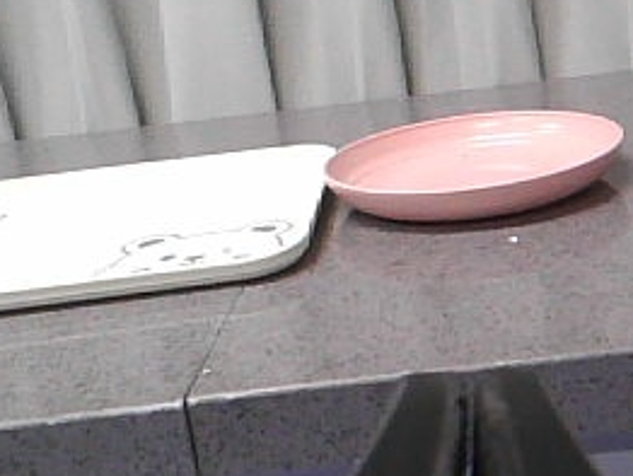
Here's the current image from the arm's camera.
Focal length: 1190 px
So how far away from us is pixel (445, 109) in this picture, in inches? Tell me briefly. Answer: Seen from the camera, pixel (445, 109) lies at a depth of 41.4 inches.
camera to pixel (138, 117) distance pls
Answer in inches. Tell me briefly. Answer: Looking through the camera, pixel (138, 117) is about 46.8 inches away.
What distance separates pixel (409, 233) from the camera, in inches? Tell me briefly. Answer: The camera sees pixel (409, 233) at a depth of 28.1 inches.
